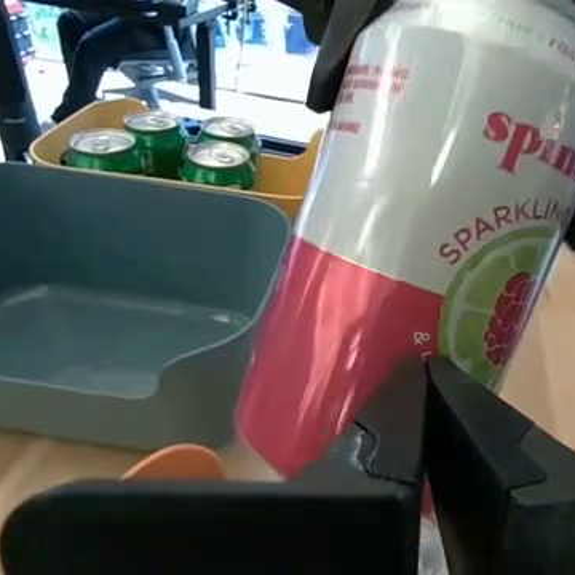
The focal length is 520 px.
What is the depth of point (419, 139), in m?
0.106
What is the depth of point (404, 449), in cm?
6.7
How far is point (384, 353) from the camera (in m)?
0.111
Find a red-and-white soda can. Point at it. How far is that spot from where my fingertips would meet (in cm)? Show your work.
Where the fingertips would meet: at (407, 383), depth ~ 11.0 cm
Red-and-white soda can: at (470, 118), depth ~ 10.3 cm
Forward = object depth - fingertip depth = 10.3 - 11.0 = -0.7 cm
Right of the fingertips ~ 1.2 cm
Down from the fingertips ~ -5.4 cm
Distance = sqrt(forward**2 + right**2 + down**2) = sqrt((-0.7)**2 + 1.2**2 + (-5.4)**2) = 5.6 cm
